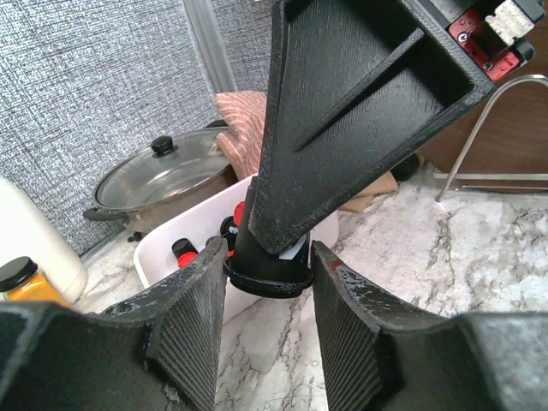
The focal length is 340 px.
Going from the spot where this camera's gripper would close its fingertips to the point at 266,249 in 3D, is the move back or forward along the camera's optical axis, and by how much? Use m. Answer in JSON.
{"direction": "back", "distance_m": 0.029}

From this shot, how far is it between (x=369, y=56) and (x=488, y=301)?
0.295 metres

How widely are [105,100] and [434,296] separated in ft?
2.018

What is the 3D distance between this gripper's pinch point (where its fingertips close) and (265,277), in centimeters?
2.8

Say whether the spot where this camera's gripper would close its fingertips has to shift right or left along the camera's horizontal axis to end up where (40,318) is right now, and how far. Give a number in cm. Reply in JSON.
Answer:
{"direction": "left", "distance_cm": 1.8}

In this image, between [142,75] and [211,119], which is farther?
[211,119]

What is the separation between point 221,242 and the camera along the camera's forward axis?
13.4 cm

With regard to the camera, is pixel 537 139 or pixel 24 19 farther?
pixel 24 19

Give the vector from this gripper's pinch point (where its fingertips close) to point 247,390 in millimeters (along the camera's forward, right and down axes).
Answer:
(146, -17, 144)

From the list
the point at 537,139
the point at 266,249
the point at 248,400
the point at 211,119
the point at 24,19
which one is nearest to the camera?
the point at 266,249

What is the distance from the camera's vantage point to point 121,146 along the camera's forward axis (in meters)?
0.649

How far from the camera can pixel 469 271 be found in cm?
33.5

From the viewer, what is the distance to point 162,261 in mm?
438

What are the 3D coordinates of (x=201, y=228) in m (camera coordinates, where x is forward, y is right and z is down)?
(0.466, -0.100, 0.030)

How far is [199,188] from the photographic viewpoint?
1.569ft

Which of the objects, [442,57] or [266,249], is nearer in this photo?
[442,57]

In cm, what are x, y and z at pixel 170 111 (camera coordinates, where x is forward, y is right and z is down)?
(72.1, -22.2, -20.5)

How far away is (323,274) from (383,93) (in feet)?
0.189

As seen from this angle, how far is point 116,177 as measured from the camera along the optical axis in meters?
0.605

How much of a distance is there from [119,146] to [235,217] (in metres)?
0.342

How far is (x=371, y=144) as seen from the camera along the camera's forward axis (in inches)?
4.12

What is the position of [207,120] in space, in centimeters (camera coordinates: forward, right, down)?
(80.0, -15.8, -20.7)

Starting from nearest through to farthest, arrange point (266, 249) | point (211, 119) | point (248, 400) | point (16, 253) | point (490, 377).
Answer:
1. point (490, 377)
2. point (266, 249)
3. point (248, 400)
4. point (16, 253)
5. point (211, 119)

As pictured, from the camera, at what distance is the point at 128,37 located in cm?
62.4

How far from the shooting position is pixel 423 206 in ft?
1.428

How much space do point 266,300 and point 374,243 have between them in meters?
0.145

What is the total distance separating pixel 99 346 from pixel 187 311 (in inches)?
1.67
